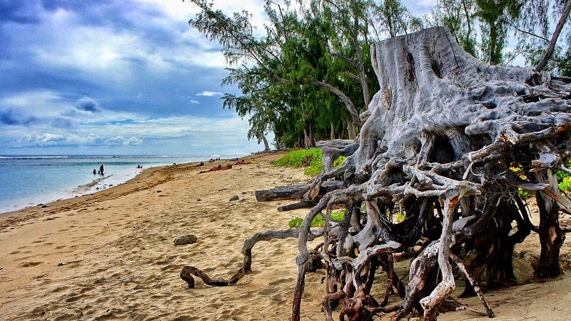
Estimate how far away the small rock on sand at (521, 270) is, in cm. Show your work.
Opposite edges: (522, 258), (522, 284)
Actual size ≈ 28.0 cm
Apparent size = 284 - 258 = 26 px
Focal length ≈ 350 px
Distance from the camera = focal length * actual size / apparent size = 350 * 28.0 / 26 = 376.9 cm
